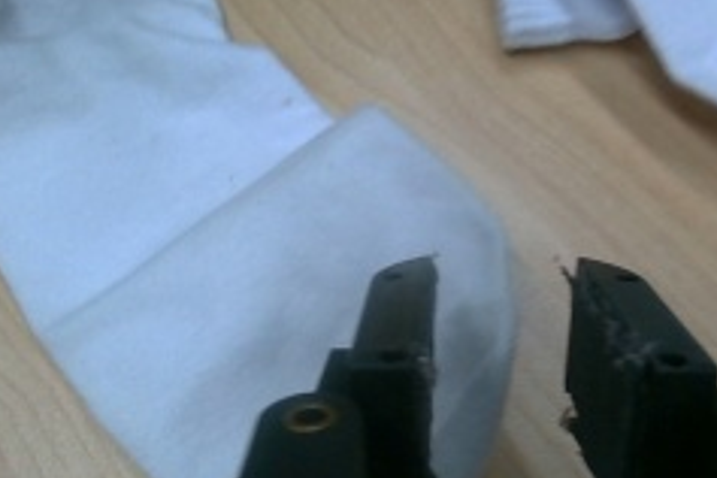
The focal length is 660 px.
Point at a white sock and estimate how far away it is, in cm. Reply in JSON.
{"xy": [192, 216], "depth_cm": 14.8}
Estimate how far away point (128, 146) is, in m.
0.154
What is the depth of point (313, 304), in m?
0.125
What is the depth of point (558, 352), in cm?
13.8
